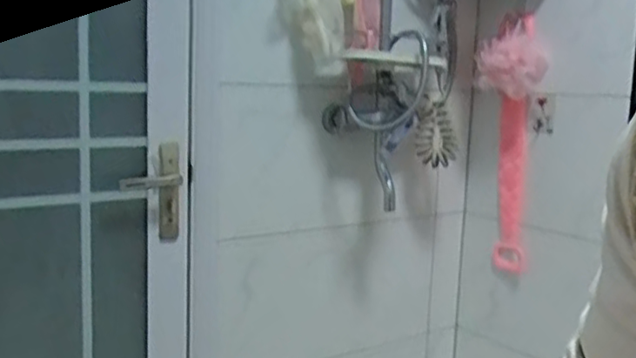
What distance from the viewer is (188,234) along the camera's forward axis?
4.010 feet

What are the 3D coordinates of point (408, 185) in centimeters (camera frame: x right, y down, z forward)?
(21.0, 1.6, 153.4)

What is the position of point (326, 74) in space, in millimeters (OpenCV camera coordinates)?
(17, -205, 1306)

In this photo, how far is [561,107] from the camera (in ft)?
4.712

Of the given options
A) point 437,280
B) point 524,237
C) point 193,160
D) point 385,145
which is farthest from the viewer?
point 437,280

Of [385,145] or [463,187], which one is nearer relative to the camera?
[385,145]

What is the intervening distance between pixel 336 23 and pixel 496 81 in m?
0.406

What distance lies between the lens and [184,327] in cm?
131.3

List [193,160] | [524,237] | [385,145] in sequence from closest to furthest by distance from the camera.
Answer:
[193,160]
[385,145]
[524,237]

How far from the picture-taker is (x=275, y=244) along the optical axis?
138.1cm

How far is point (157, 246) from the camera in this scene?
47.22 inches

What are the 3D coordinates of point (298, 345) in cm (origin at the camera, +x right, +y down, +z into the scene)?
(-4.2, 36.4, 145.2)

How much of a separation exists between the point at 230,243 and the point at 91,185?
0.283m

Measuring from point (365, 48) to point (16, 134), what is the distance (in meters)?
0.653

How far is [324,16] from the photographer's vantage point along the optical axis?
4.062ft

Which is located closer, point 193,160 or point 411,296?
point 193,160

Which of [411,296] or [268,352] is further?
[411,296]

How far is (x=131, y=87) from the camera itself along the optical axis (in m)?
1.273

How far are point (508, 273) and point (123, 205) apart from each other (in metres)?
0.892

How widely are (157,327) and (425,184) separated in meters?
0.687

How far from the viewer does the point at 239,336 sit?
1334 millimetres

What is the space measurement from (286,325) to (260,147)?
1.264ft

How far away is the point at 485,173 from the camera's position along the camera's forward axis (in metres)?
1.679
